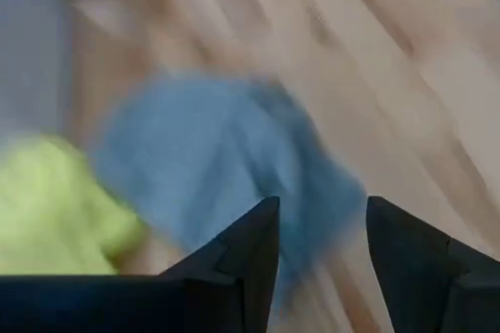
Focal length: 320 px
Relative to the TCP, is the grey garment at (208, 148) off to the right? (Y/N) -> N
Relative to the TCP, is the cloth at (54, 228) off to the right? (Y/N) -> N
How far does the cloth at (54, 228) lie from the point of view of this shot in millimeters? Roughly is fine. Digits only. -> 253
how much further forward from the jaw tips to the grey garment at (208, 148)
[millimeters] Roughly is fine. Digits only. -> 131
From the wrist camera's point of view, how high or low is the cloth at (54, 228) relative to the gripper's aim in millimeters? Roughly is fine. Digits only. Use signs: + is down. -> +84
